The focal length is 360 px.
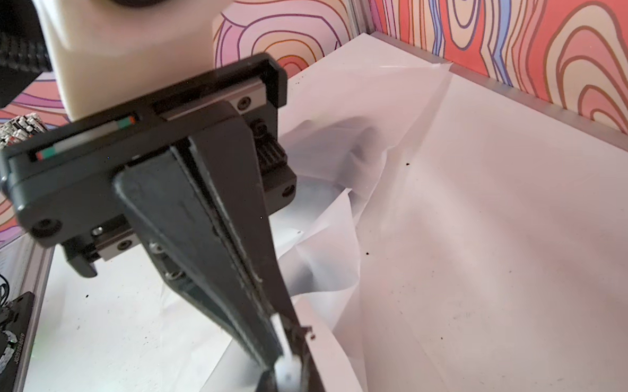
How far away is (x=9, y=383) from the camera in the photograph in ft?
1.399

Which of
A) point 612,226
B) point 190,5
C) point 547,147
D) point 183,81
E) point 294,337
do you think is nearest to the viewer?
point 190,5

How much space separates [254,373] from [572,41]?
45.2 cm

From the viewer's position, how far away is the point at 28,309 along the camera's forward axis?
20.19 inches

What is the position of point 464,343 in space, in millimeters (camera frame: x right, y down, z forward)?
(121, 111, 301)

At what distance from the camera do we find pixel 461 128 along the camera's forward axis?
46.0 centimetres

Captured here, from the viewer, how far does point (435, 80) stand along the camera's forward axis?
53.3 cm

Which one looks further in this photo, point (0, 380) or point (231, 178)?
point (0, 380)

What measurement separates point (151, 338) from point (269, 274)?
375 millimetres

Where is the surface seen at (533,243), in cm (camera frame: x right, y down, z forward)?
(19.7, 3.9, 33.6)

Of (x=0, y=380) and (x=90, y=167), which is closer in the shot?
(x=90, y=167)

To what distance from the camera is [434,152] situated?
447mm

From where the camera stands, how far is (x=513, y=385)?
27.3 cm

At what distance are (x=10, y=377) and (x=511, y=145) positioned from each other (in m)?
0.662

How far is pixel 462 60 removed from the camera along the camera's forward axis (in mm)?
569

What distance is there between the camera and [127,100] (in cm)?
12.2

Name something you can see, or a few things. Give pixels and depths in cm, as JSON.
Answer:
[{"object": "strip", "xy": [290, 372], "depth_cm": 9.3}]

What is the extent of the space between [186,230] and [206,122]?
0.036 meters
